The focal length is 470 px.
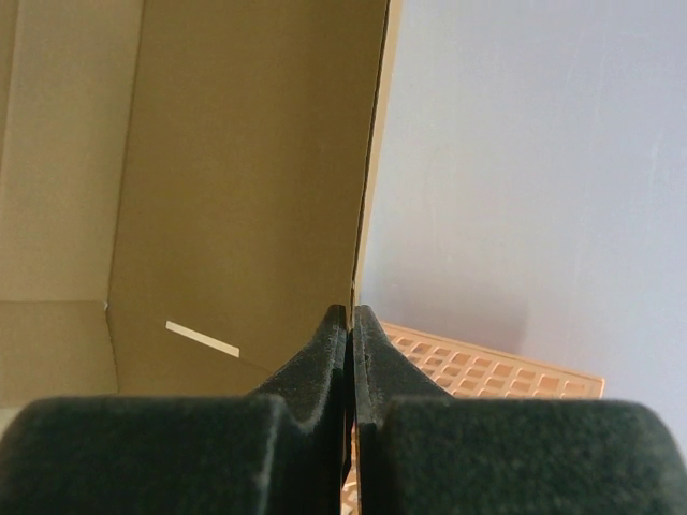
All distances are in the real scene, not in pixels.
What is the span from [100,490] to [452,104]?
1.546 ft

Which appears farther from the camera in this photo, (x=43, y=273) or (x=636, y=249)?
(x=636, y=249)

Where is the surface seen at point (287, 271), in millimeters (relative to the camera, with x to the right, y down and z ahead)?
(-23, 6, 194)

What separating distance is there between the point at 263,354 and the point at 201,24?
0.541 ft

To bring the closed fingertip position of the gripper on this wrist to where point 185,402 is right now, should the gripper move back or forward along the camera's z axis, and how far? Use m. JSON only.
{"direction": "back", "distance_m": 0.115}

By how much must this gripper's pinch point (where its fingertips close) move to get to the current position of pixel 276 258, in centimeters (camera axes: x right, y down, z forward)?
(-3.0, -1.7, 4.8)

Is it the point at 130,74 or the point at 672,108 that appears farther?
the point at 672,108

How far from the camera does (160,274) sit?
24.9cm

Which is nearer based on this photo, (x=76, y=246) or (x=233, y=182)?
(x=233, y=182)

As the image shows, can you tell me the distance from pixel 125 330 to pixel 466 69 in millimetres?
366

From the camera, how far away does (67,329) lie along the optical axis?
0.27 m

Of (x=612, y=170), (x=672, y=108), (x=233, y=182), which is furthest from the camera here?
(x=612, y=170)

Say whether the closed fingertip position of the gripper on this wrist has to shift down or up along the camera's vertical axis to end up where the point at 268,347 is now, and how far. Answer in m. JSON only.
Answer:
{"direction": "down", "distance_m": 0.020}

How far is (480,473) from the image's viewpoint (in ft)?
0.10

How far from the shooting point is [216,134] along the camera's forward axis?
0.741 feet

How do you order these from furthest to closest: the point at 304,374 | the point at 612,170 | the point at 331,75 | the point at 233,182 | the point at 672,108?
the point at 612,170, the point at 672,108, the point at 233,182, the point at 331,75, the point at 304,374

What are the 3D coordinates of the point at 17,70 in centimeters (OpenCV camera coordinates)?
(-16.0, -9.2, 23.2)

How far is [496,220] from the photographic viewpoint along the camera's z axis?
1.549ft

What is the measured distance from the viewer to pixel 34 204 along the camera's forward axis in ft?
0.81

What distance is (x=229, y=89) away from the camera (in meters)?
0.22

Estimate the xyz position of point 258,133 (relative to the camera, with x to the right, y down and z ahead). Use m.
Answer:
(-0.038, -0.055, 0.208)

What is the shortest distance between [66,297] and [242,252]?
0.13 metres

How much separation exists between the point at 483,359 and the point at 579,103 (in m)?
0.25

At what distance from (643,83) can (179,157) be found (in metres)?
0.36

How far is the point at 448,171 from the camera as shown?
0.48 m

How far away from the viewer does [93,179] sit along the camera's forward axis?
26.4 centimetres

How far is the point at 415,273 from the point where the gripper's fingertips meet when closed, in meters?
0.41
